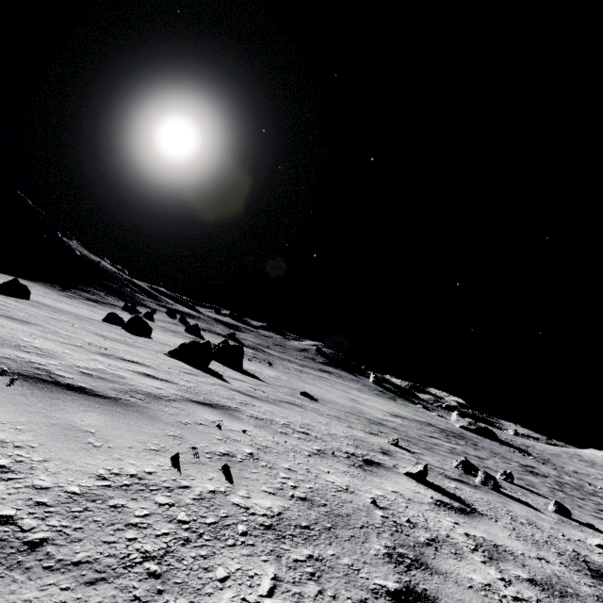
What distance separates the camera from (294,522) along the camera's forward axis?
64.4 inches

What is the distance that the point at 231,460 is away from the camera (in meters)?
2.21

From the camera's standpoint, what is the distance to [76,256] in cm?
5281

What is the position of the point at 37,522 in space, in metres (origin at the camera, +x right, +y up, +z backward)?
(-0.90, -0.76, -1.03)

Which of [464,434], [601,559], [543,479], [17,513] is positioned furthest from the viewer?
[464,434]

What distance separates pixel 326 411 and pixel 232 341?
134 ft

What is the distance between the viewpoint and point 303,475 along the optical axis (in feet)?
8.00

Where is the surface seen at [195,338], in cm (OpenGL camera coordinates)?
(-1040, -365, -2959)

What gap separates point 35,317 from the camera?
654 centimetres

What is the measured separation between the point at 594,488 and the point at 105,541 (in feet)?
120

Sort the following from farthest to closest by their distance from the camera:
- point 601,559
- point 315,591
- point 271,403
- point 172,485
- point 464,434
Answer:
point 464,434 → point 271,403 → point 601,559 → point 172,485 → point 315,591

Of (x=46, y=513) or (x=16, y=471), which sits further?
(x=16, y=471)

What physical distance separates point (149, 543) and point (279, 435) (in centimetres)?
255

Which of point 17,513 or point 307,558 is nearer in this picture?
point 17,513

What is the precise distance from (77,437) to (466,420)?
59.5 m

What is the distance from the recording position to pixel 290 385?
16.4 metres

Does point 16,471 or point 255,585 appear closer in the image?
point 255,585

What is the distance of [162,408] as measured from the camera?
115 inches

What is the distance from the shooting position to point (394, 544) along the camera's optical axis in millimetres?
1790

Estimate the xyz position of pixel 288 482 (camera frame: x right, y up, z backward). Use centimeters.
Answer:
(-9, -130, -216)

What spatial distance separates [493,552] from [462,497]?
1775 millimetres

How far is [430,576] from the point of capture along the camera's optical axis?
1.57 m

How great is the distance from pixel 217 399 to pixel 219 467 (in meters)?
2.62
